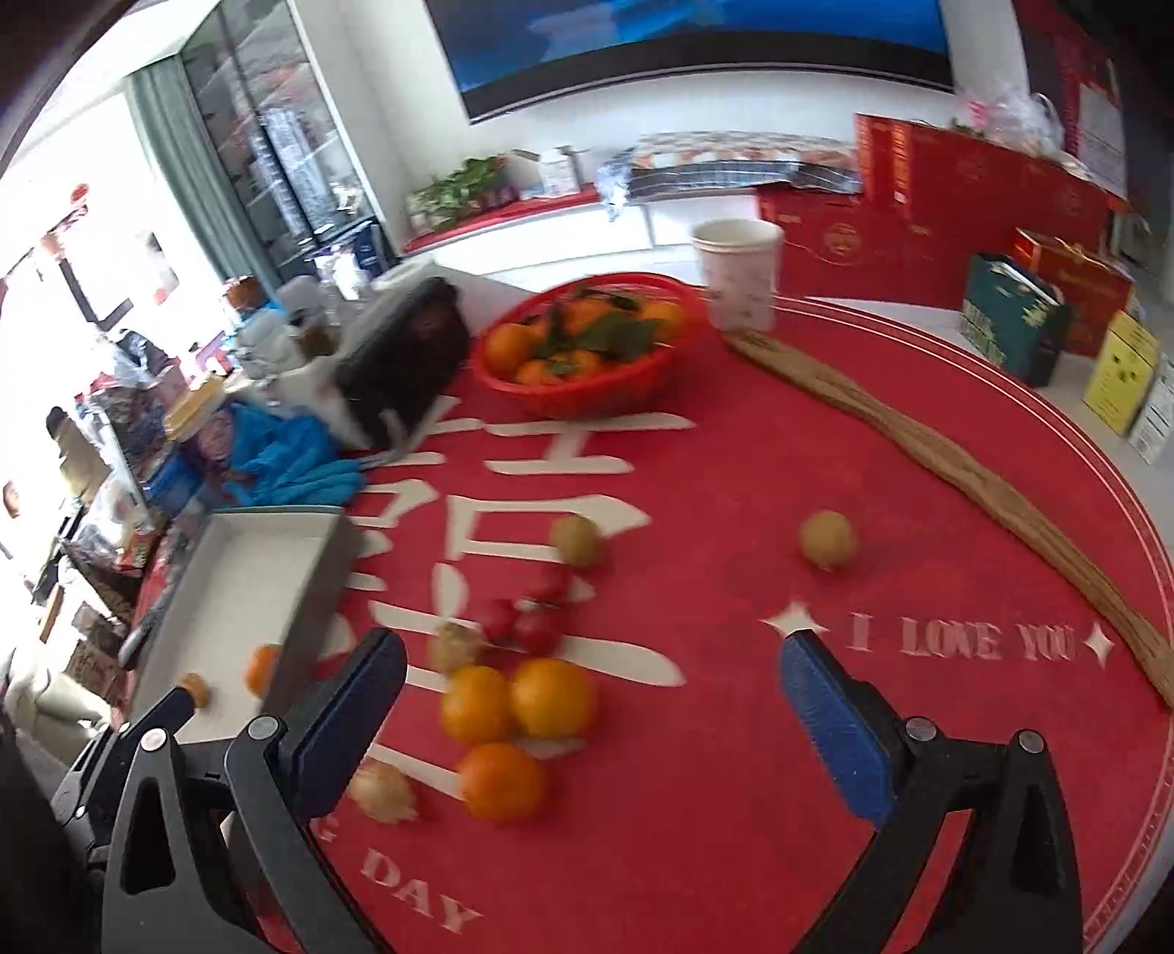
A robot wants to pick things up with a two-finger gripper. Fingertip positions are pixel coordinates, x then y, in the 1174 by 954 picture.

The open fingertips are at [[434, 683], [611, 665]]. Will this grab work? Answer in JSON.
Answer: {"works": true}

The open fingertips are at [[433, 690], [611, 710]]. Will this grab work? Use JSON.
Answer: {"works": true}

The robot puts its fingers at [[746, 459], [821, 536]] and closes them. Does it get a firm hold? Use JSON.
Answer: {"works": false, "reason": "finger_hits_object"}

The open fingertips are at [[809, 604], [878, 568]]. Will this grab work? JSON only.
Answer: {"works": false, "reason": "slips"}

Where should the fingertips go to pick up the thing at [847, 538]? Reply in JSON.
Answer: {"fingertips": [[779, 536], [870, 567]]}

